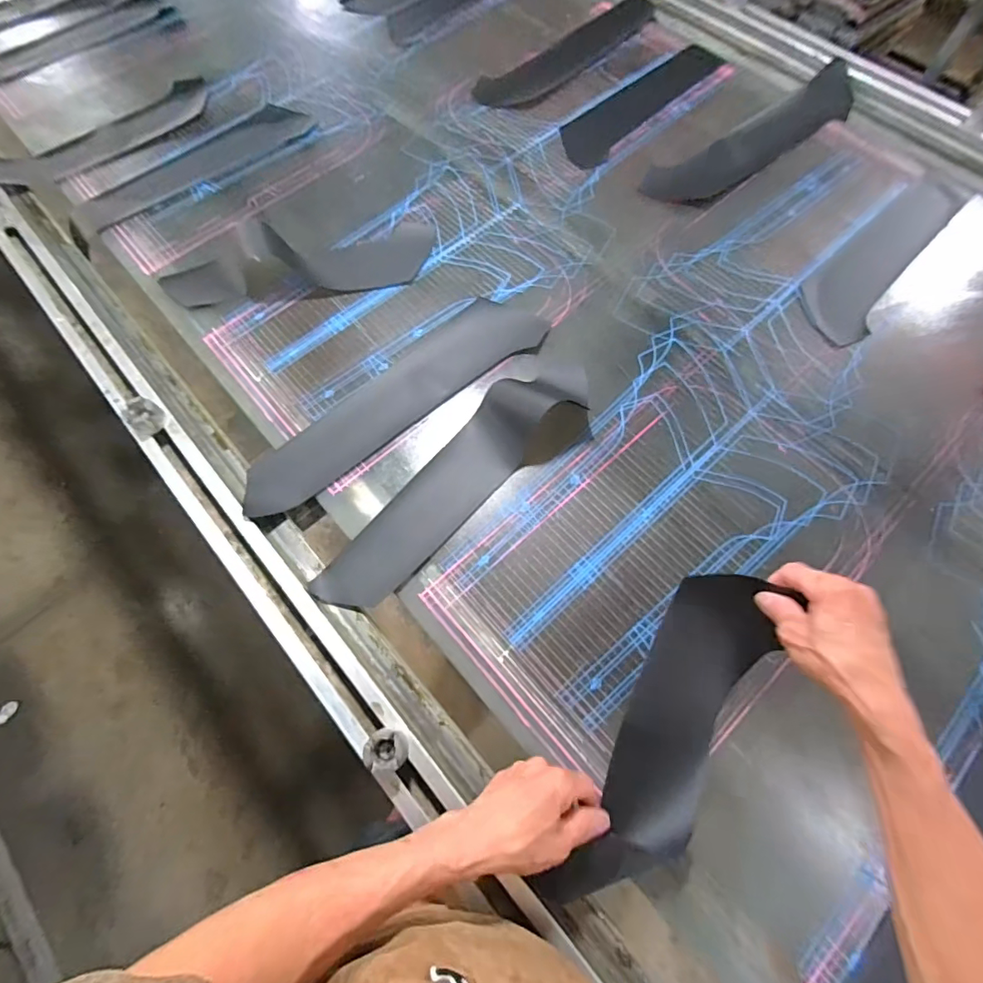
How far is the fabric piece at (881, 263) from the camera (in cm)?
75.2
